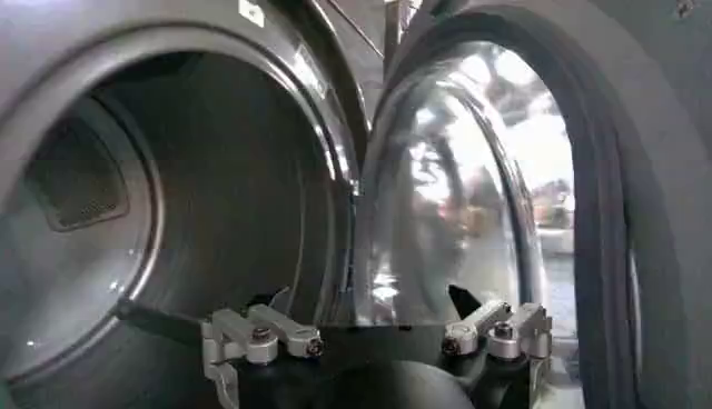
the surface at [18, 141] distance from viewpoint: 21 centimetres
farther of the surface at [310, 41] and the surface at [364, 103]: The surface at [364, 103]
the surface at [343, 220] depth estimate: 57 centimetres
